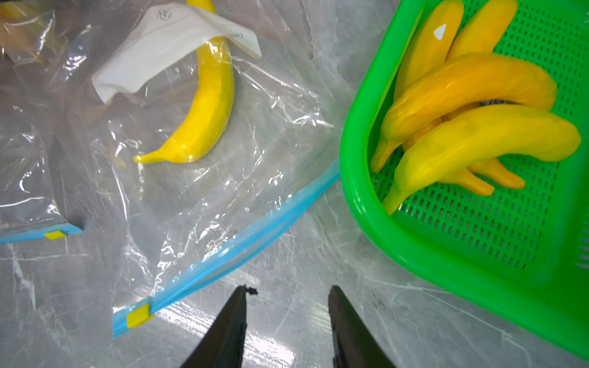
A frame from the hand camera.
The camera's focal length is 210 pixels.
Give the sideways, vertical and forward/back distances from the fingertips to the green basket at column 350, row 159.
(A) right 3 centimeters / up 4 centimeters / forward 5 centimeters (B) left 3 centimeters / down 4 centimeters / forward 5 centimeters (C) left 3 centimeters / up 4 centimeters / forward 5 centimeters (D) right 3 centimeters / down 4 centimeters / forward 5 centimeters
(A)
